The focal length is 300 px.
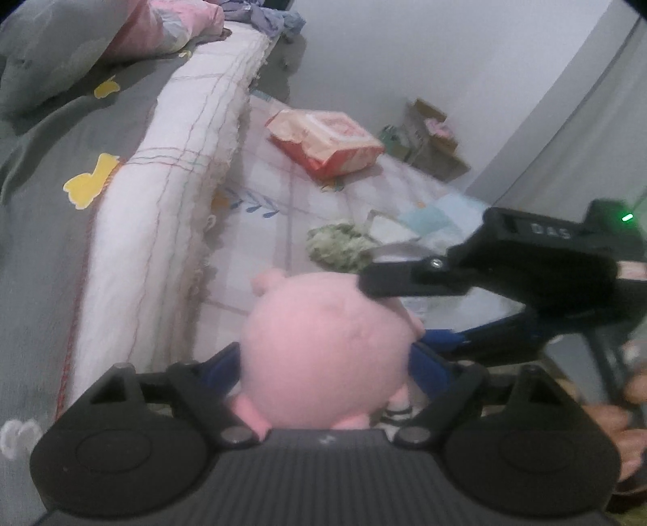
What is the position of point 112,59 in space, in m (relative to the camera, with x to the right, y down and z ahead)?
(-0.318, -0.324, 0.277)

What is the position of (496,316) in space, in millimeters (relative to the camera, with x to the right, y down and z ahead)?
(155, 37, 238)

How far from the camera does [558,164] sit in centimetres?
127.7

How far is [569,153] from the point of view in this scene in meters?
1.204

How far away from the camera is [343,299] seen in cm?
13.6

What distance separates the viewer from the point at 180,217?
0.174m

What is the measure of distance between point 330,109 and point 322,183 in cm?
167.4

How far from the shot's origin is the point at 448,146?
1.591 meters

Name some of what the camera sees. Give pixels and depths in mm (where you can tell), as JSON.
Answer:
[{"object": "grey quilt", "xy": [60, 170]}, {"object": "red-orange package", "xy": [323, 141], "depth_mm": 362}, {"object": "round pink plush toy", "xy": [323, 356]}, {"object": "green crumpled cloth", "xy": [339, 247], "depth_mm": 277}]

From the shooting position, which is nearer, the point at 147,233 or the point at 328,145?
the point at 147,233

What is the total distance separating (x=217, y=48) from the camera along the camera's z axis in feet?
1.683

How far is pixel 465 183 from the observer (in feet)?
5.323

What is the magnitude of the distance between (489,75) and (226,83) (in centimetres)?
191.0

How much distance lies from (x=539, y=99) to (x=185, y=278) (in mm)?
1828

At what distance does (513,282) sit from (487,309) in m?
0.148

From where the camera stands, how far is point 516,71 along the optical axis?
1205mm

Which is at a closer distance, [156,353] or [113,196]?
[156,353]
